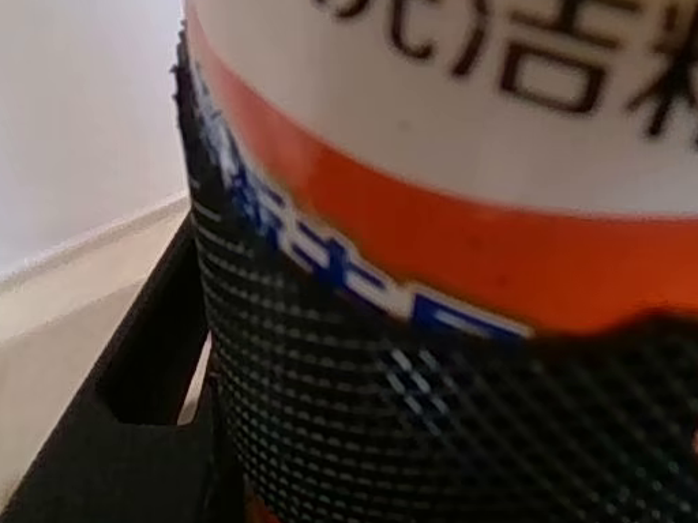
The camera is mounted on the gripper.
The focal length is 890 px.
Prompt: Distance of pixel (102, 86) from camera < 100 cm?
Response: Yes

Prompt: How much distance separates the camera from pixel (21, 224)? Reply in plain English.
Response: Around 51.3 cm.

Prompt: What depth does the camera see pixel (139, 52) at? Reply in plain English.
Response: It's roughly 47.6 cm from the lens.

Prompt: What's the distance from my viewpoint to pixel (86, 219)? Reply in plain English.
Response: Close to 53.8 cm.

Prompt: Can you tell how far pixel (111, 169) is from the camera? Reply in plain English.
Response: It's about 52.1 cm away.

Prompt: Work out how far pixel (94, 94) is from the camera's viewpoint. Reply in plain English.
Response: I'd estimate 48.0 cm.

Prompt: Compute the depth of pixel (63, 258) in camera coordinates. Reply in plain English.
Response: 54.5 cm.

